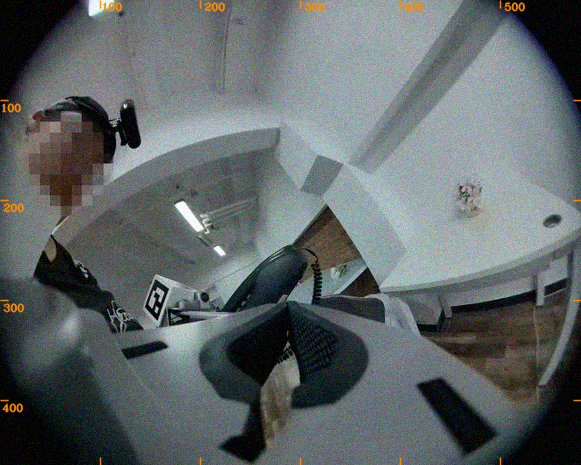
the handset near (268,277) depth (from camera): 0.16 metres
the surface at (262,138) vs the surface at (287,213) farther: the surface at (287,213)
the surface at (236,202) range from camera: 2.87 metres
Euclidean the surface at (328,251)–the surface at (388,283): 1.32 metres
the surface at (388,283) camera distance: 0.55 metres
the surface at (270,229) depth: 3.19 metres
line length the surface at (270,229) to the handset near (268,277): 3.06 metres
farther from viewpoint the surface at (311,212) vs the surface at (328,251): the surface at (328,251)
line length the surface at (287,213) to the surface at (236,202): 1.38 metres
